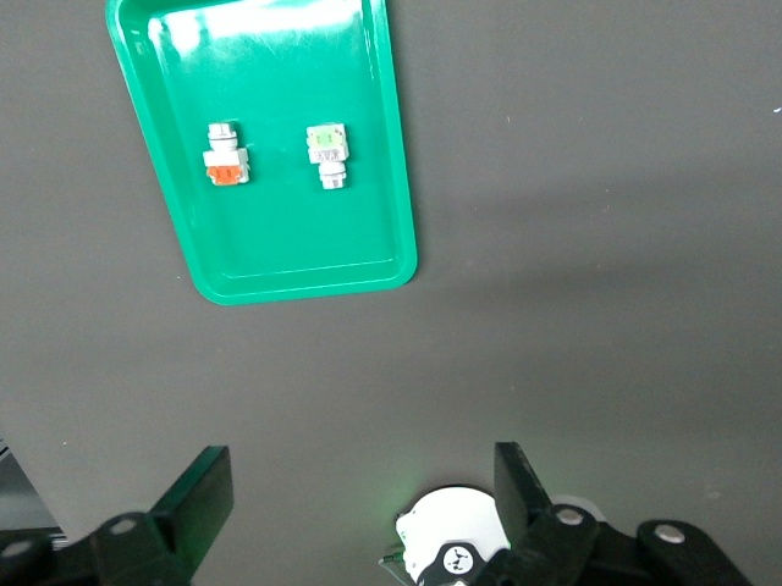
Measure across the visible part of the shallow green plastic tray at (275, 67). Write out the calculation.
Physical span: about 26.1 cm
Edges: (151, 156), (400, 125)
Span in the image = sqrt((400 - 151)^2 + (156 - 125)^2) = 251 px
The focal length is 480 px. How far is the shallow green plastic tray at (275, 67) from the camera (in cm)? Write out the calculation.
Depth = focal length * physical span / span in the image = 480 * 26.1 / 251 = 49.9 cm
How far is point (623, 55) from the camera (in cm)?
45.2
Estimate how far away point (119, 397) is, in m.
0.67
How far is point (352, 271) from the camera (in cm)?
55.1
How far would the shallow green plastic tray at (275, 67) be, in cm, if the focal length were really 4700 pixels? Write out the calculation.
Depth = focal length * physical span / span in the image = 4700 * 26.1 / 251 = 488.7 cm
